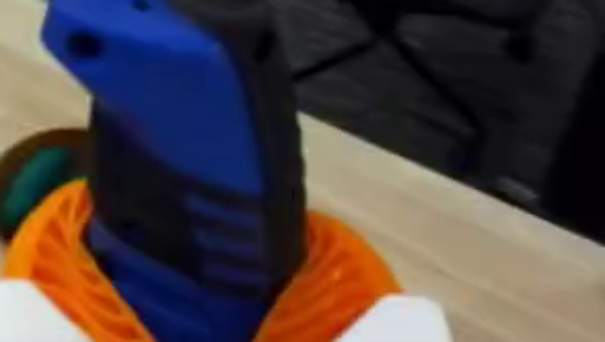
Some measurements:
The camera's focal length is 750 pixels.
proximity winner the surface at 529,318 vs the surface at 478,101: The surface at 529,318.
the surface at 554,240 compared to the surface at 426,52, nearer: The surface at 554,240.
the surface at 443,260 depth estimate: 0.7 metres.
